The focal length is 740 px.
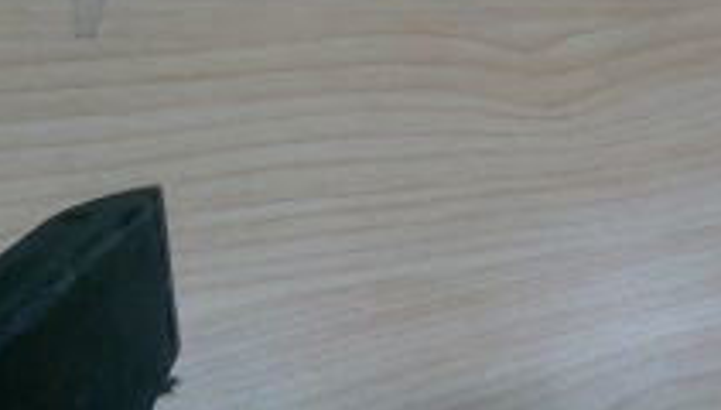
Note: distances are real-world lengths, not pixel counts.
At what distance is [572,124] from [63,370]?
15.2 cm

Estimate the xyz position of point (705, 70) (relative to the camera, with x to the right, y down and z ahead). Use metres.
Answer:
(0.106, -0.042, 0.217)

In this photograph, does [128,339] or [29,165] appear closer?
[128,339]

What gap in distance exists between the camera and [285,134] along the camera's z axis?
0.180 m

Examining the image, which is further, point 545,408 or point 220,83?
point 220,83

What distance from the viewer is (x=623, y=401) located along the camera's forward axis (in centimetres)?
13.8

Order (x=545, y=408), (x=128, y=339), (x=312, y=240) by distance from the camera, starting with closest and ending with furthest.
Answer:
(x=128, y=339) < (x=545, y=408) < (x=312, y=240)

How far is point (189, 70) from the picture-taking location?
19.4 centimetres

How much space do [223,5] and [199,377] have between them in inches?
4.67

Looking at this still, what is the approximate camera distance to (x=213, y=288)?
149mm

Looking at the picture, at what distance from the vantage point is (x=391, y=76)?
200 mm

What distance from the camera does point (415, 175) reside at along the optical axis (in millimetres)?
175

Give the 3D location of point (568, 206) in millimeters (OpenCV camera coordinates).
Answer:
(50, 0, 172)

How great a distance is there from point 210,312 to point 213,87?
0.068 m

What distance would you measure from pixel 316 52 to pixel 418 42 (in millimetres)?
30

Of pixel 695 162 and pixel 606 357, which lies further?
pixel 695 162

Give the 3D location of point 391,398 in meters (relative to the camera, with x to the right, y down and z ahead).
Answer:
(0.006, 0.035, 0.135)

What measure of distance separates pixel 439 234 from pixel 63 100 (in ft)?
0.310

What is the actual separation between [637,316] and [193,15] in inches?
5.58

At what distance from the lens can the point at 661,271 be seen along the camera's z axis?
161mm

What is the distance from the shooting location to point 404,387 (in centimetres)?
13.7

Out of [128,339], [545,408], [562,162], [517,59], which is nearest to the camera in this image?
[128,339]

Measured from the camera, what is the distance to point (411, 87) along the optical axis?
0.649 ft
